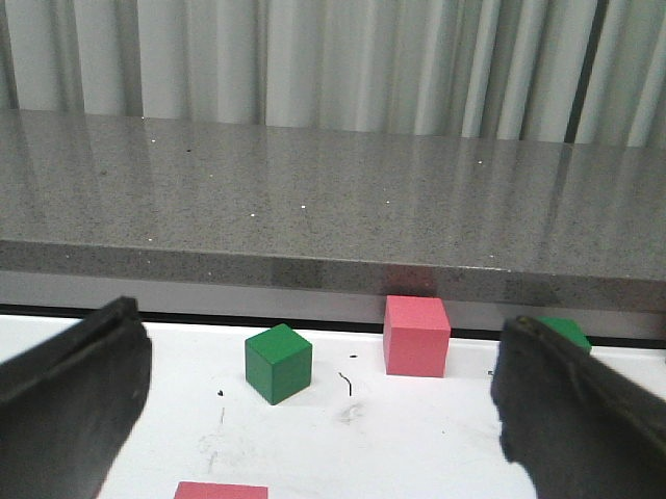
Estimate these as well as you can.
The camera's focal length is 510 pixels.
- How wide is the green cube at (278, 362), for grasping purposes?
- Approximately 76 millimeters.
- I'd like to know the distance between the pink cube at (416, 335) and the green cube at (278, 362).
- Approximately 142 millimeters.
